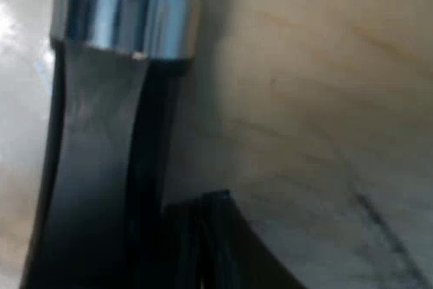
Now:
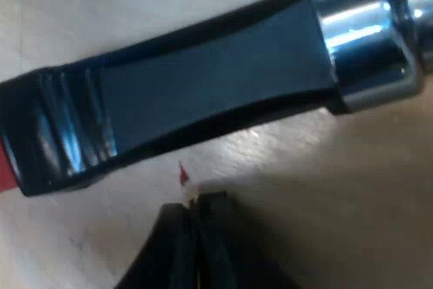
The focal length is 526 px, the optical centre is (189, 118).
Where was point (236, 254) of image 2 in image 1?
on the gripper
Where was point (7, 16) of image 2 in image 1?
out of view
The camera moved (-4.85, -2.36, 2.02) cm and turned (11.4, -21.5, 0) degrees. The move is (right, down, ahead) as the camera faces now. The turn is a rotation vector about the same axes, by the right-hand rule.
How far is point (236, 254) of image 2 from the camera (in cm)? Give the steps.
Same point in image 1: it moves with the camera, so can't triangulate
Estimated depth ≈ 8.8 cm
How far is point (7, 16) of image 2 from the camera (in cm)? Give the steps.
Same point in image 1: out of view, so can't triangulate
Estimated depth ≈ 14.1 cm
